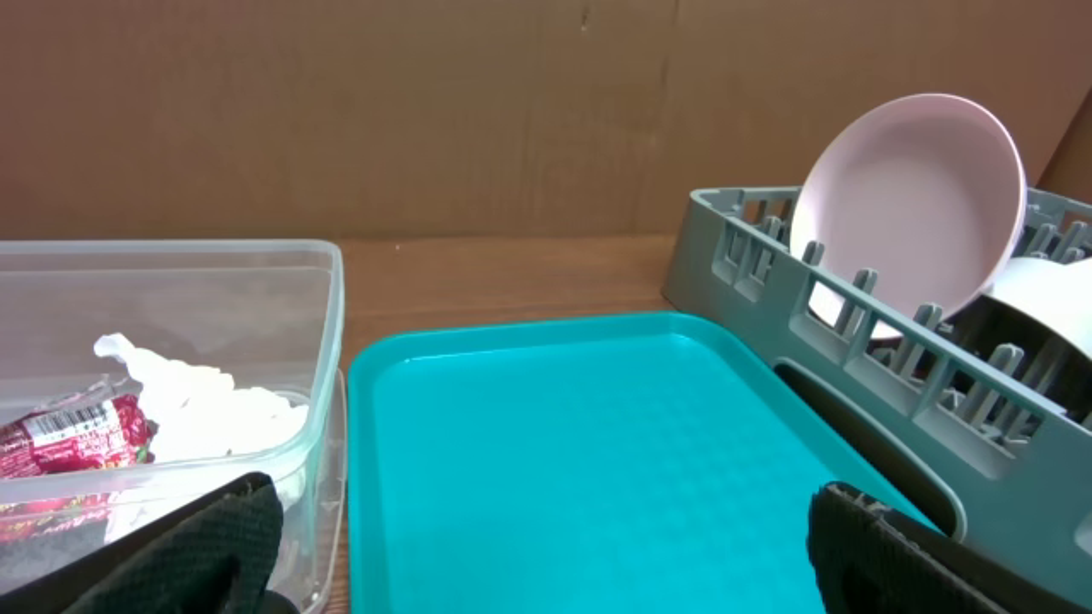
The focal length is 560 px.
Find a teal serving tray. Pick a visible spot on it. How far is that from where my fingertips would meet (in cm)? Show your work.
Where the fingertips would meet: at (542, 505), depth ≈ 9.5 cm
Teal serving tray: at (592, 461), depth ≈ 33.4 cm
Forward = object depth − fingertip depth = 33.4 − 9.5 = 23.9 cm
Right of the fingertips ≈ 2.8 cm
Down from the fingertips ≈ 5.8 cm
Straight-line distance = √(forward² + right² + down²) = √(23.9² + 2.8² + 5.8²) = 24.8 cm
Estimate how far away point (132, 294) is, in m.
0.31
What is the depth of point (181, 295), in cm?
31.9
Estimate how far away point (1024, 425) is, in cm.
28.0
